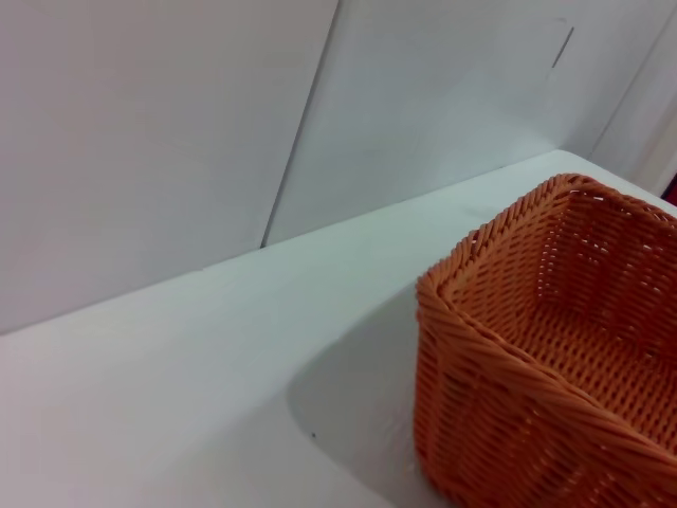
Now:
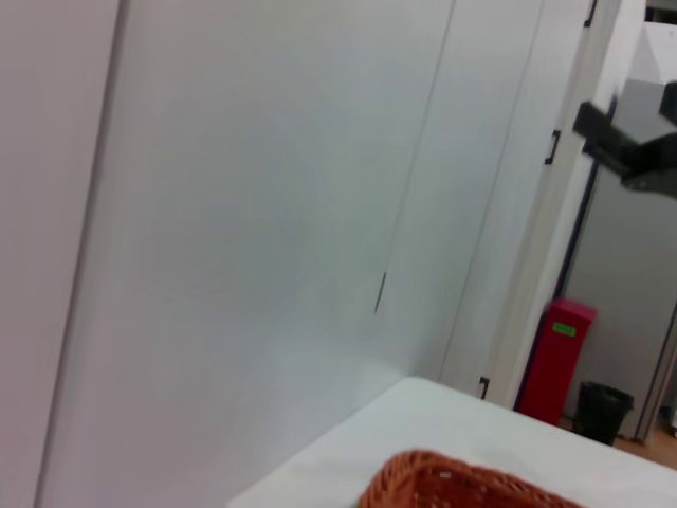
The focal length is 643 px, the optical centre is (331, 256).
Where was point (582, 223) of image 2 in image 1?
out of view
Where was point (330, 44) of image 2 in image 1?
out of view
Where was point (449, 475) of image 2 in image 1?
[601, 199]
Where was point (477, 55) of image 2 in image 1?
out of view
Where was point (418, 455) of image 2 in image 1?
[579, 178]
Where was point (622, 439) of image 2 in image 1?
out of view
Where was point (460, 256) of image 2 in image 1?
[643, 37]
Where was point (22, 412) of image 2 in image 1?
[301, 70]
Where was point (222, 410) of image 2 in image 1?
[415, 121]
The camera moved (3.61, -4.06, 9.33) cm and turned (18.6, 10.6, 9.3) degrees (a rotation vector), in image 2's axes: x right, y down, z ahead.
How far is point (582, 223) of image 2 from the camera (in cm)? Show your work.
Match in image 1: out of view, so can't triangulate
Estimated depth ≈ 201.4 cm
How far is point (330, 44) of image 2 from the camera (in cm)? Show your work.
Match in image 1: out of view, so can't triangulate
Estimated depth ≈ 41.9 cm
